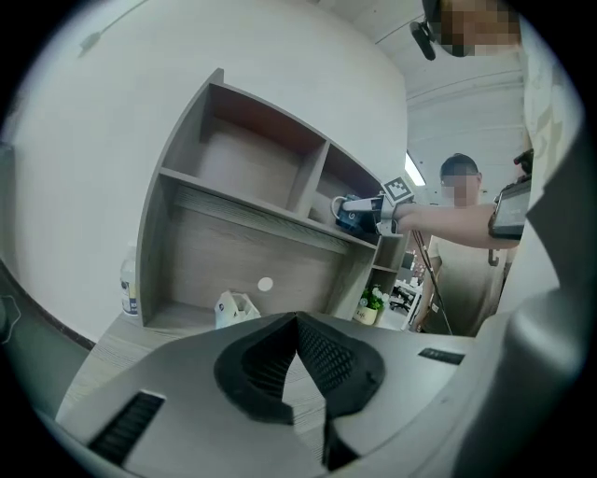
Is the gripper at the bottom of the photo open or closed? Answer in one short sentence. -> The gripper is closed, with the tips of its fingers meeting.
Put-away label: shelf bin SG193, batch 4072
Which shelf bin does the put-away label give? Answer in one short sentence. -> The label gives shelf bin SG193.
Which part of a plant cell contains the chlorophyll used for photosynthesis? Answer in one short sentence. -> Chlorophyll is found in the chloroplasts.
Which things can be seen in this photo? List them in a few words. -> Shelf unit, gripper, potted plant, bottle, people, square marker
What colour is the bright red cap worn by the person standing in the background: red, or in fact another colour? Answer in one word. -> Black
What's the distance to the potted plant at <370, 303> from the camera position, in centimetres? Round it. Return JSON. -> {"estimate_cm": 57}
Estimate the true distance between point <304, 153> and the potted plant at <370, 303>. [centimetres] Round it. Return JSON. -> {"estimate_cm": 67}
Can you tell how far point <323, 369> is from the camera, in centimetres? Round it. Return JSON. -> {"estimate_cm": 6}
